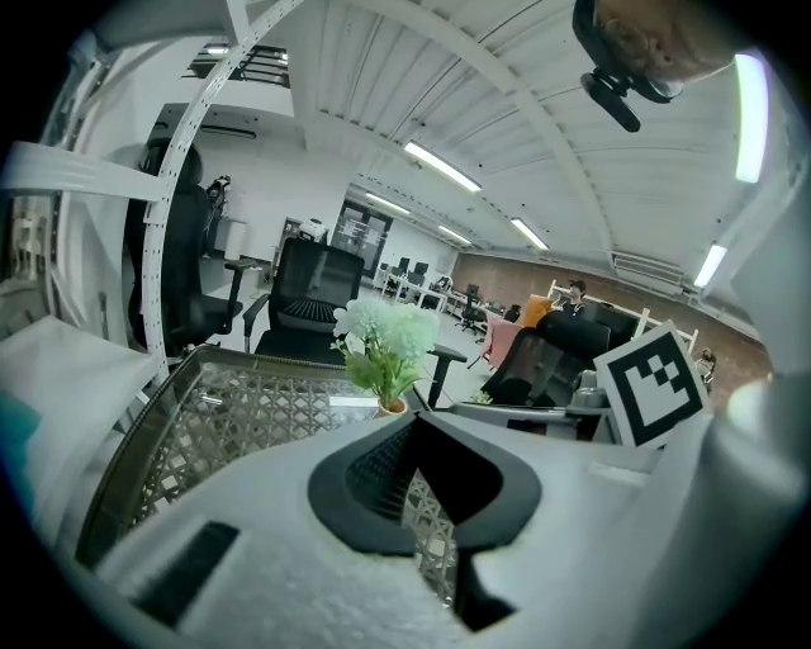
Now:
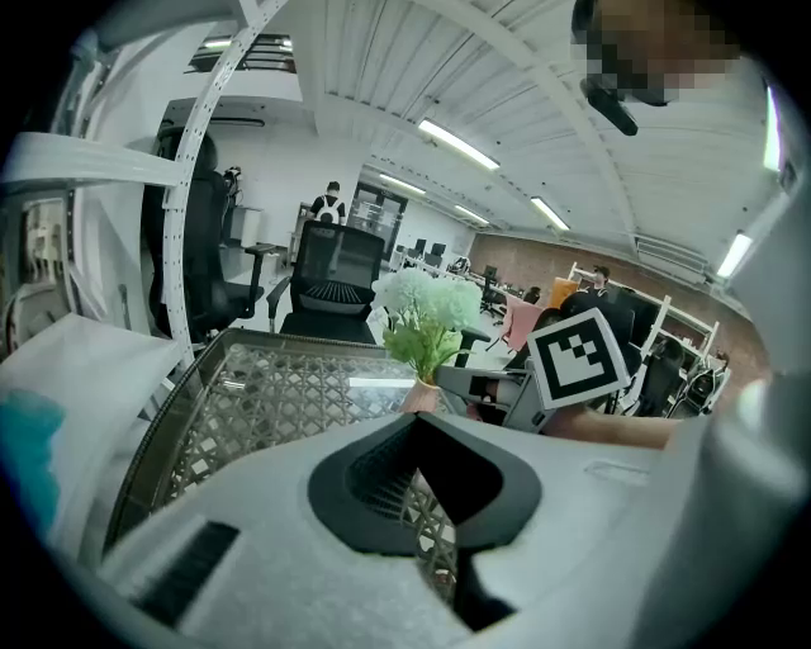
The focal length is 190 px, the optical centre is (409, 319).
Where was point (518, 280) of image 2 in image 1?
[499, 298]
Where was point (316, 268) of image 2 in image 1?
[296, 284]
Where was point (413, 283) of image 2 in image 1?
[369, 312]
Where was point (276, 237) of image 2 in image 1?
[260, 251]
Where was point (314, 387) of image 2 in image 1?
[283, 409]
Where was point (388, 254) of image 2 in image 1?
[372, 271]
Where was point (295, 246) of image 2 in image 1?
[278, 262]
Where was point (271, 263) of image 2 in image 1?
[254, 276]
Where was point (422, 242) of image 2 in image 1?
[406, 261]
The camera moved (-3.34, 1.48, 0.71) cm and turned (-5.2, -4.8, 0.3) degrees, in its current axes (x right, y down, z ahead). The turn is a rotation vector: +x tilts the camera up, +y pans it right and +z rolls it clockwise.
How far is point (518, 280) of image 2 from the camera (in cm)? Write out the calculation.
In image 1: (499, 298)
Lens distortion: too large to triangulate
Estimated depth: about 456.3 cm
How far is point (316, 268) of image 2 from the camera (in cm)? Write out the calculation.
In image 1: (296, 284)
Lens distortion: too large to triangulate
Estimated depth: about 97.5 cm
